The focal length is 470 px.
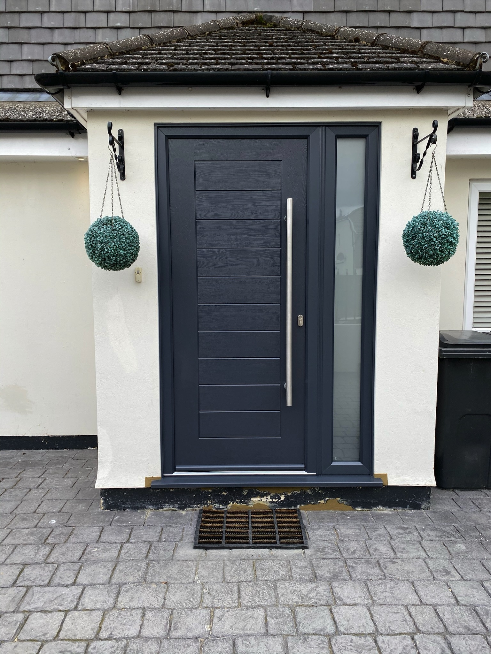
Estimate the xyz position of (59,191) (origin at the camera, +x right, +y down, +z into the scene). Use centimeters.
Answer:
(-181, -132, 461)

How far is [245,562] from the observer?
3061 mm

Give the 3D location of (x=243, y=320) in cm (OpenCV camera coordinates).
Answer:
(-2, -5, 365)

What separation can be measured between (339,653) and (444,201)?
327 cm

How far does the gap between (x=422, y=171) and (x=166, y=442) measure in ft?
9.19

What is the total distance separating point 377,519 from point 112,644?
2.04m

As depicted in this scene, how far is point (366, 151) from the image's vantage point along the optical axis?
11.5 feet

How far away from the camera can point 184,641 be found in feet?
7.95

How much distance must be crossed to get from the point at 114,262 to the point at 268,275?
1140 mm

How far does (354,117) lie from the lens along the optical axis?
3.43 meters

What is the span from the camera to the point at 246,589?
280cm

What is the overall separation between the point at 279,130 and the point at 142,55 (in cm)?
121

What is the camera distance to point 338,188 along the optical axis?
3549mm

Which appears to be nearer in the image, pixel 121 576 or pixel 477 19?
pixel 121 576

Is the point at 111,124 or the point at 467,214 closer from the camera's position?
the point at 111,124

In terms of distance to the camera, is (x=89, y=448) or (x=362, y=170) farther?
(x=89, y=448)

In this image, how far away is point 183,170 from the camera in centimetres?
351

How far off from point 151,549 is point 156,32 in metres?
5.00

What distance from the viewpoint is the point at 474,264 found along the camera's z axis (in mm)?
4680

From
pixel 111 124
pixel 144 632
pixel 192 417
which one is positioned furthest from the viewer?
pixel 192 417

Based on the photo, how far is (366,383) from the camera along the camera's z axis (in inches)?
144

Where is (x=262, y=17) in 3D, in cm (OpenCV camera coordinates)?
(17, -307, 468)

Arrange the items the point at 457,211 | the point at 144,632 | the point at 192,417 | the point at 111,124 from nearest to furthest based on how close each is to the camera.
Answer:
the point at 144,632 < the point at 111,124 < the point at 192,417 < the point at 457,211
